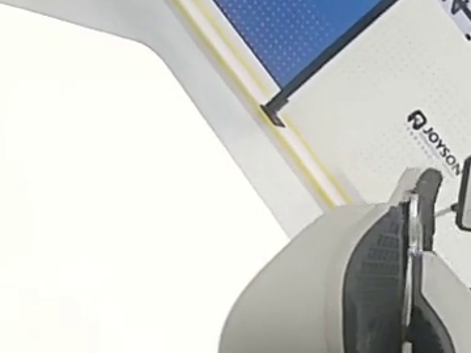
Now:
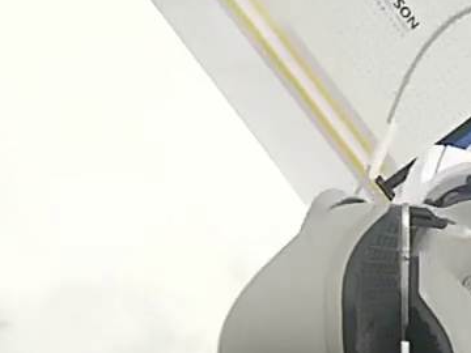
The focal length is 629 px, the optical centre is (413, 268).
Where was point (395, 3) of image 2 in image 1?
[441, 151]
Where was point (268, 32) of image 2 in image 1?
[323, 177]
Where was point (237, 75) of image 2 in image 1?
[293, 216]
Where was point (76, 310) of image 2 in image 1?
out of view
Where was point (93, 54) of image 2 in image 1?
[189, 210]
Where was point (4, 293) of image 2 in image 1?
out of view
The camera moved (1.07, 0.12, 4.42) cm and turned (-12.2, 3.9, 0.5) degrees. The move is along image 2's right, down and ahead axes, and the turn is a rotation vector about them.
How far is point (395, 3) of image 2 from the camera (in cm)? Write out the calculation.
Same point in image 1: (441, 151)
Lens distortion: small
Without the rotation = (441, 151) rotated by (12.2, -3.9, -0.5) degrees = (397, 4)
Shift in x = 397 - 395 = 2 px, too small to triangulate
Depth ~ 311.2 cm
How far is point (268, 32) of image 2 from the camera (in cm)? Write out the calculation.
Same point in image 1: (323, 177)
Lens distortion: small
Without the rotation = (323, 177) rotated by (12.2, -3.9, -0.5) degrees = (271, 33)
Shift in x = 271 - 268 = 3 px, too small to triangulate
Depth ~ 331.2 cm
